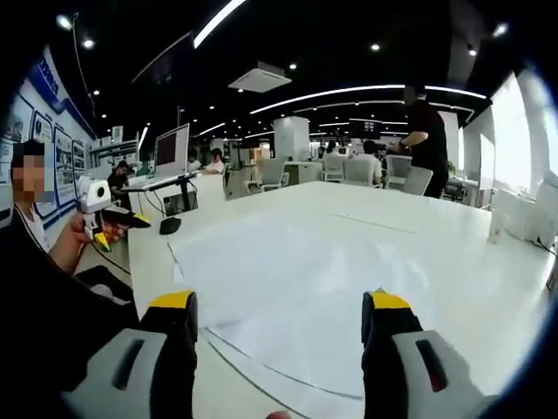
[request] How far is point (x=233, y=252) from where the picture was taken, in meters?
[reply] The camera is 0.370 m from point (x=233, y=252).
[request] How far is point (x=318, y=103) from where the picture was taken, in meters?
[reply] The camera is 4.964 m from point (x=318, y=103).
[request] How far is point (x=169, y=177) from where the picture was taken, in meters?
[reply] The camera is 0.703 m from point (x=169, y=177).
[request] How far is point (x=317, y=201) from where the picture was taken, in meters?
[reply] The camera is 0.749 m from point (x=317, y=201).
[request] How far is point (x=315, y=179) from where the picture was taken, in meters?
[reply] The camera is 3.833 m from point (x=315, y=179).
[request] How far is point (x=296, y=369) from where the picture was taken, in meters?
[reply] The camera is 0.129 m from point (x=296, y=369).
